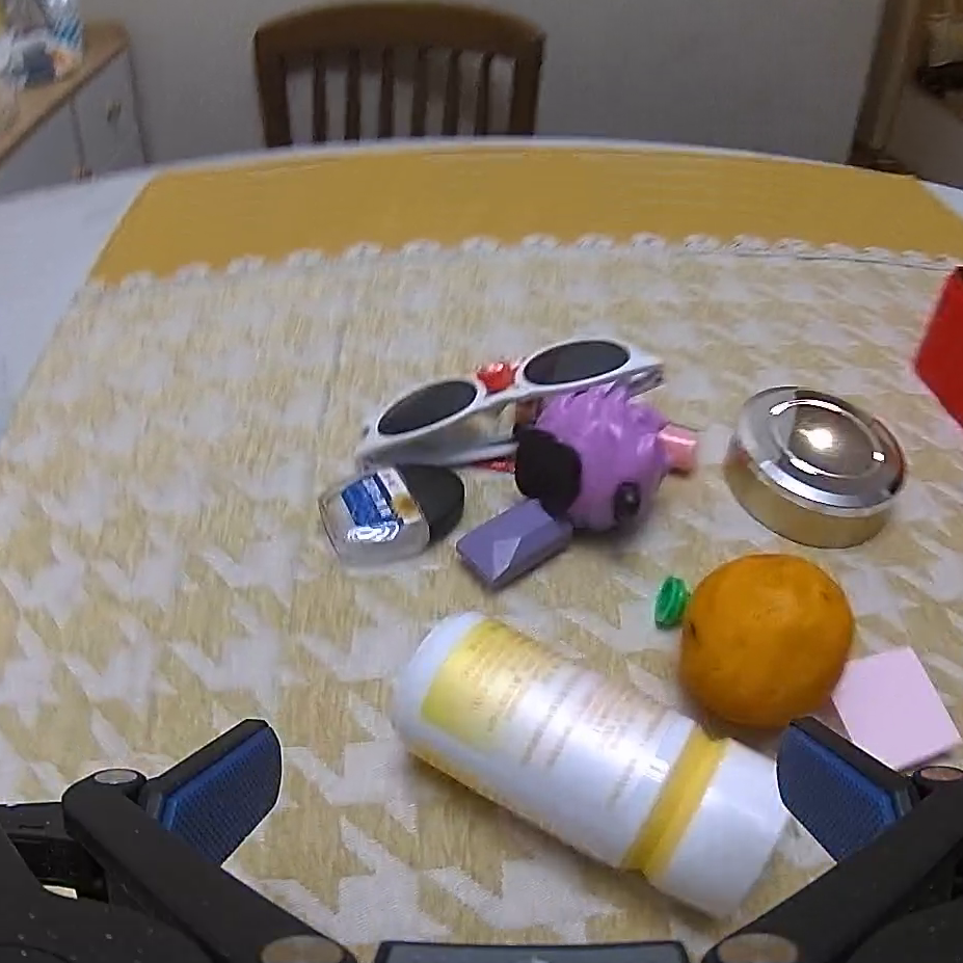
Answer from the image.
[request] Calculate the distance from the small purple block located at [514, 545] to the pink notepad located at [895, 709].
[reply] Approx. 14.0 cm.
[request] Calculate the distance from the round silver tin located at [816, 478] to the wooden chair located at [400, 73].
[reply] Approx. 104.2 cm.
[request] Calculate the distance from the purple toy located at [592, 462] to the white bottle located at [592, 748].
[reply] Approx. 11.0 cm.
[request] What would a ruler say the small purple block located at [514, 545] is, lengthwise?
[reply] Approx. 3.5 cm.
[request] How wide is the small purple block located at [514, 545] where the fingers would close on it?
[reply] Approx. 2.3 cm.
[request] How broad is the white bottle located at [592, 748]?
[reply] Approx. 4.3 cm.
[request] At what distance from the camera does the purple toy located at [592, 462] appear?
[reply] Approx. 26.1 cm.
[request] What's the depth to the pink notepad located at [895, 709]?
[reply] Approx. 23.0 cm.
